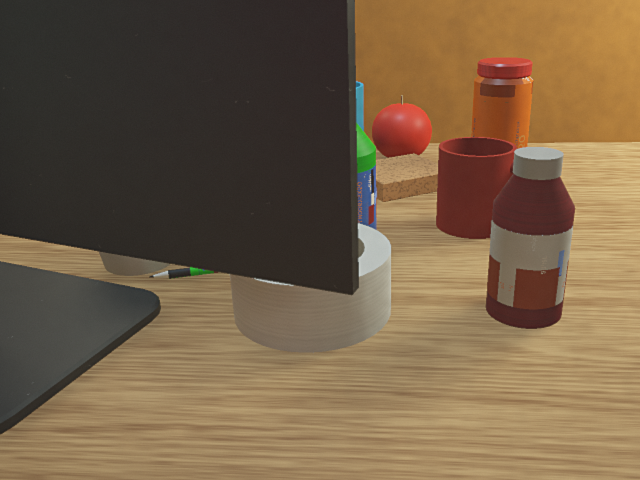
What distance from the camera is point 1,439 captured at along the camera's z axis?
34.5 cm

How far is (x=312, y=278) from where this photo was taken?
0.30 metres

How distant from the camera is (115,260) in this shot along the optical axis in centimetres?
51.7

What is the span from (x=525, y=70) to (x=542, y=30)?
415mm

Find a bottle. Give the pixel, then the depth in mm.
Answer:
(530, 242), 400 mm

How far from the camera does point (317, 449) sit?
32.6 cm

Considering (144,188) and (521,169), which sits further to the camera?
(521,169)

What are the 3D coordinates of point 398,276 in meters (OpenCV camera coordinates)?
(0.062, 0.029, 0.503)

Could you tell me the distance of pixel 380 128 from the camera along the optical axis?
76.9 centimetres

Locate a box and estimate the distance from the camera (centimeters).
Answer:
(405, 177), 66.8 centimeters

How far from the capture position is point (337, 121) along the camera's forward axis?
0.27m

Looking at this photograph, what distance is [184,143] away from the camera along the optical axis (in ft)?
1.00

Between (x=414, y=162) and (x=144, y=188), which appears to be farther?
(x=414, y=162)

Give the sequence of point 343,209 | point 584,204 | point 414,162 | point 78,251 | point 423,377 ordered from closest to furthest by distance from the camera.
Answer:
point 343,209 → point 423,377 → point 78,251 → point 584,204 → point 414,162

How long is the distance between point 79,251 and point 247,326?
22.7 centimetres

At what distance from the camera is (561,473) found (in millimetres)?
304

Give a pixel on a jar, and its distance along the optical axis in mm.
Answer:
(503,99), 648 mm

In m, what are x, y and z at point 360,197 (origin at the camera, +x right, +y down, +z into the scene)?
(0.032, -0.034, 0.508)

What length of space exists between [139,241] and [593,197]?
1.608 ft

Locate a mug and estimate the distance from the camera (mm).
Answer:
(471, 184), 546 mm

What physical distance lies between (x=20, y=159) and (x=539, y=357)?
0.32 meters
